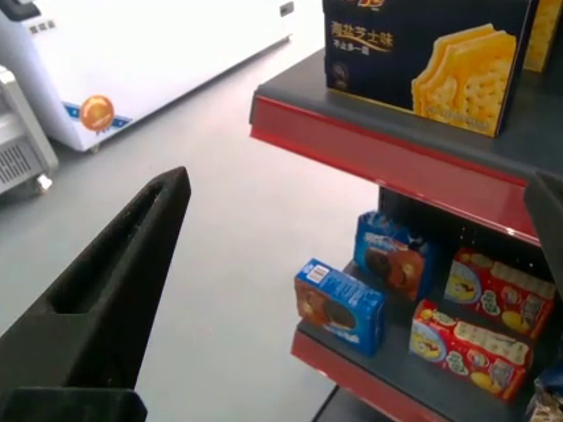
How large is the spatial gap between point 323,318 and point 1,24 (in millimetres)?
1646

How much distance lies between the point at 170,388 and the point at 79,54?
132.0 cm

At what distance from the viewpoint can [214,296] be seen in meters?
1.27

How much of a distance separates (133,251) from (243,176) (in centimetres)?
159.4

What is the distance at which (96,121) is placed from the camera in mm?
1867

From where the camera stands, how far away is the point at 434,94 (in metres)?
0.32

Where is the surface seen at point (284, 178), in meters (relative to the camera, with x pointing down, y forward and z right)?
(-0.122, 1.643, 0.016)

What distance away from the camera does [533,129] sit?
0.31 m

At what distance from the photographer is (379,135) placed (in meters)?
0.33

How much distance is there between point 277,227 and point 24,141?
96.2 cm

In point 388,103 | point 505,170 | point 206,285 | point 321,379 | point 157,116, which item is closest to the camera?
point 505,170

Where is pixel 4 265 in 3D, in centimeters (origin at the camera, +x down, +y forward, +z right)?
(17.3, 144.8, -87.1)

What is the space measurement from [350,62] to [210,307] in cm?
100.2

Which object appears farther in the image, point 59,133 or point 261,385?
point 59,133

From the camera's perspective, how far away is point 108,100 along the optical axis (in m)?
1.88

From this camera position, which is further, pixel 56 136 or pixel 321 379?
pixel 56 136

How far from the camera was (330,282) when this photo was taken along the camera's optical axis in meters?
0.62

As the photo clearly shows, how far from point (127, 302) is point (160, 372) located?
3.671 feet

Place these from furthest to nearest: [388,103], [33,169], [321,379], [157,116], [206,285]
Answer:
[157,116] → [33,169] → [206,285] → [321,379] → [388,103]

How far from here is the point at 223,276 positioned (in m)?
1.32

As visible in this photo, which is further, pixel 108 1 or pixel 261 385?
pixel 108 1

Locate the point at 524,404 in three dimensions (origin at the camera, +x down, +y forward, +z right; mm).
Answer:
(251, 528, 314)

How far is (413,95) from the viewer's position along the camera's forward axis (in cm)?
32.9
